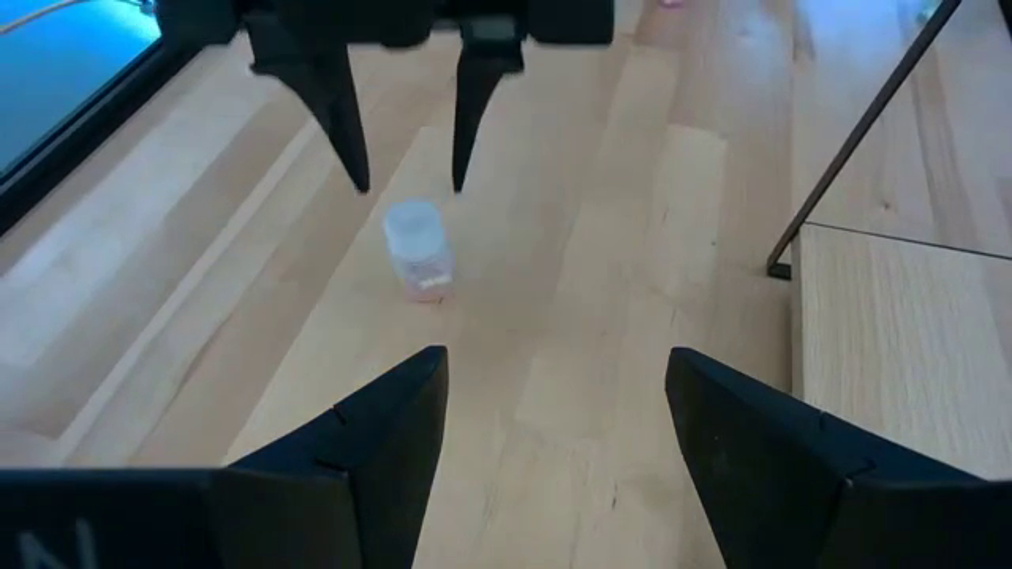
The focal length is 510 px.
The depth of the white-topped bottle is 11 inches.
